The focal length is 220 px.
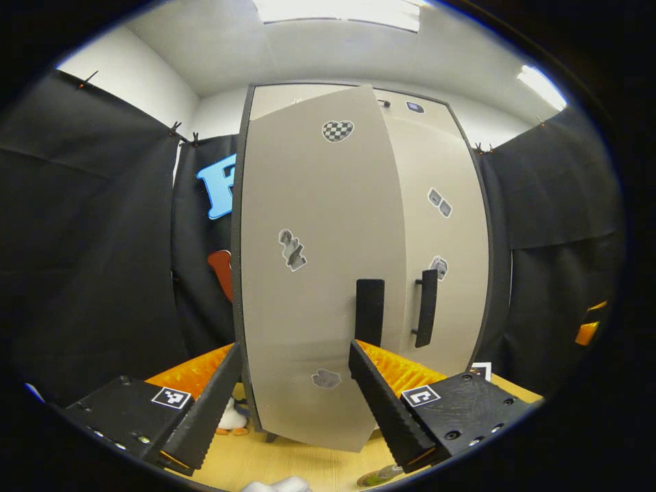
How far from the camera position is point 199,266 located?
82.6 cm

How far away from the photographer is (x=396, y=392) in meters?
0.078

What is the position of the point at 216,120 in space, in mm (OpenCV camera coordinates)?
(-708, -976, 1099)

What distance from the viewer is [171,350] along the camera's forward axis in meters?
0.654

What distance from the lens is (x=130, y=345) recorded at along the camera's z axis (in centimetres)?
46.1

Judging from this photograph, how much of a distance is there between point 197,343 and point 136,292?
0.430 meters

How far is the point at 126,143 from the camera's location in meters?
0.453

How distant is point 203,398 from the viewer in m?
0.061

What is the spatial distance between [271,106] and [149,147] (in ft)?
2.182

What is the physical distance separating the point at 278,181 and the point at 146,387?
30.6 cm

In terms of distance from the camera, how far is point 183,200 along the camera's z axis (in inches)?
31.77

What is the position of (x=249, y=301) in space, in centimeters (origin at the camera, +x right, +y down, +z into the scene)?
(-12.3, 10.1, 32.0)

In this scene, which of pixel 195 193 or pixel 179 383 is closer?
pixel 179 383

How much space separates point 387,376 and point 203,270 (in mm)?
934

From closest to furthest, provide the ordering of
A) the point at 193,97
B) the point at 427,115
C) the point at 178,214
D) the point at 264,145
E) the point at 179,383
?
the point at 179,383 → the point at 264,145 → the point at 427,115 → the point at 178,214 → the point at 193,97

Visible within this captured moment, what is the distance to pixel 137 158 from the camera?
0.534 m

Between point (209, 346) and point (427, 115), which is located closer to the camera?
point (427, 115)

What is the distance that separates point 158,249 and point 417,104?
1.038m

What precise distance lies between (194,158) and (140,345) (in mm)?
988

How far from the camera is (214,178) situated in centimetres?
84.6

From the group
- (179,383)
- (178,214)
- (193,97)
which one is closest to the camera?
(179,383)

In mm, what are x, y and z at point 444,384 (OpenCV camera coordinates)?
(57, 70, 70)

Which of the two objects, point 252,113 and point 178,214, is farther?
point 178,214
